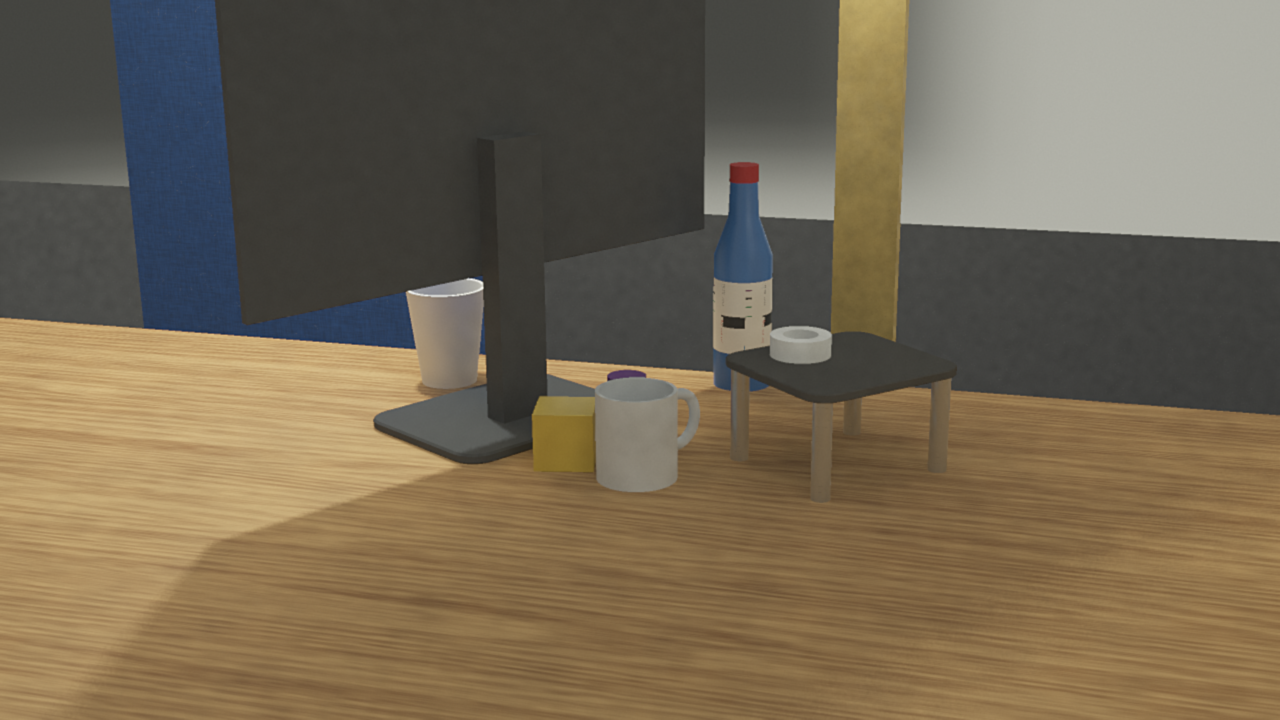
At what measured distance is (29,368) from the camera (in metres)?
1.689

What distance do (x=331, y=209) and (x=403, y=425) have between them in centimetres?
24.5

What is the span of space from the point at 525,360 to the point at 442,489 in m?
0.188

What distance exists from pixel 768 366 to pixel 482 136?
340 millimetres

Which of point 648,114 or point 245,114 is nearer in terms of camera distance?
point 245,114

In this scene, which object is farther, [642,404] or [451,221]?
[451,221]

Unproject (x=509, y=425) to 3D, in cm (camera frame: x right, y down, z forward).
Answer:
(-12.4, 6.2, 145.9)

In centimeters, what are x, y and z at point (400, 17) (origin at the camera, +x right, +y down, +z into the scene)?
(-20.6, -29.5, 132.4)

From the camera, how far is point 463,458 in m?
1.385

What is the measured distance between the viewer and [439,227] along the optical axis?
1.398 m

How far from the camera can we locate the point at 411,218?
137.4 cm

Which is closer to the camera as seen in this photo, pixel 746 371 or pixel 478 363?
pixel 746 371

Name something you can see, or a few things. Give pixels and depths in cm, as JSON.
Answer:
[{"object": "monitor", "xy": [456, 167], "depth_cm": 139.7}, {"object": "bottle", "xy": [741, 277], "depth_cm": 155.2}]

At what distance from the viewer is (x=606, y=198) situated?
1535 mm

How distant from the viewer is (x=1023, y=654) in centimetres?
102.9

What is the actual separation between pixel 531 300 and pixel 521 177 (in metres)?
0.119

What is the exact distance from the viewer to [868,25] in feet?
9.314

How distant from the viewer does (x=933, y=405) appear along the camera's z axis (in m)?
1.342
